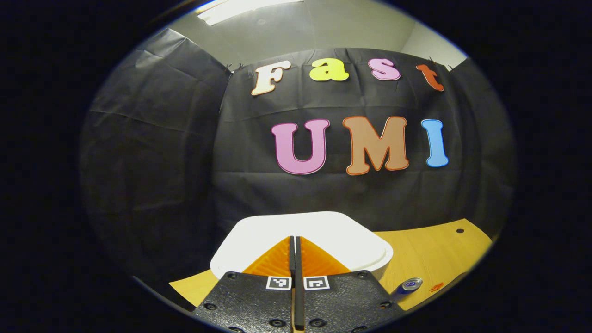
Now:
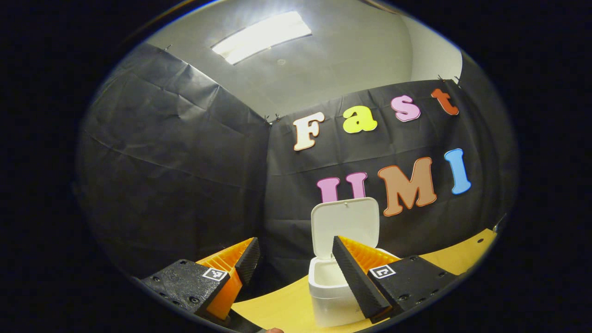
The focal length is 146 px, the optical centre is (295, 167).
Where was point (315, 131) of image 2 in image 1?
[278, 77]
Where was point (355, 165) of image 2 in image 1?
[318, 111]
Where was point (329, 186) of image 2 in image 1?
[285, 132]
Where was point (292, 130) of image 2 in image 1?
[253, 76]
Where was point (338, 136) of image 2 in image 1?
[302, 82]
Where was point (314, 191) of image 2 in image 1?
[267, 137]
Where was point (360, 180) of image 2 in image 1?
[322, 127]
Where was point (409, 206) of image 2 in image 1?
[376, 167]
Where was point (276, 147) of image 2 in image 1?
[233, 93]
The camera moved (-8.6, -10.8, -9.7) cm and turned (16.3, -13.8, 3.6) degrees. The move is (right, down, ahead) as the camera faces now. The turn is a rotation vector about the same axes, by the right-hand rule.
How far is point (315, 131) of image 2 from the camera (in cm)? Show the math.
In image 1: (278, 77)
Lens distortion: too large to triangulate
Estimated depth ≈ 98.9 cm
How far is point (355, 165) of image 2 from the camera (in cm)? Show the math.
In image 1: (318, 111)
Lens distortion: too large to triangulate
Estimated depth ≈ 77.8 cm
